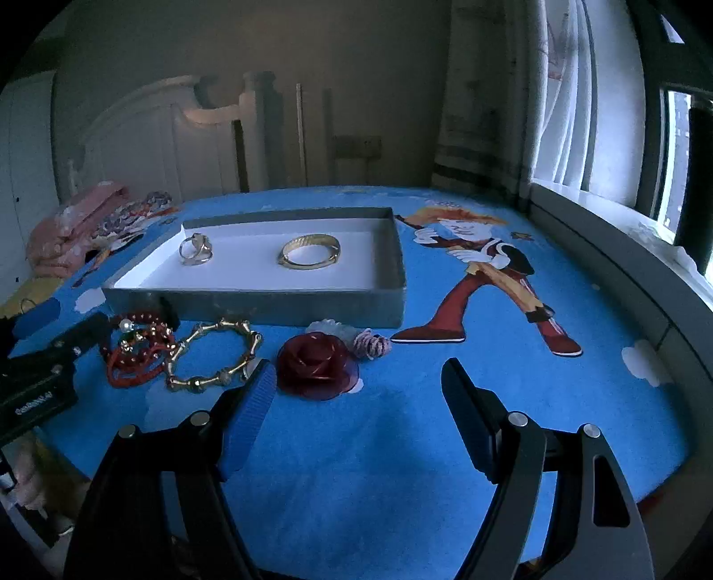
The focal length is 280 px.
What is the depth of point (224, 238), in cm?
32.7
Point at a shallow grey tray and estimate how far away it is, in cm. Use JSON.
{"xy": [370, 307], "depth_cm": 17.9}
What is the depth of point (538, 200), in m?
0.386
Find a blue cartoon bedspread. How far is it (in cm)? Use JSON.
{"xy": [365, 484], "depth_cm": 10.3}
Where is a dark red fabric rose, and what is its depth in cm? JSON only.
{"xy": [315, 365], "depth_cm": 13.8}
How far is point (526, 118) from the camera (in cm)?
35.0
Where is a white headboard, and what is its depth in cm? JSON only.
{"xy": [154, 139], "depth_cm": 83.5}
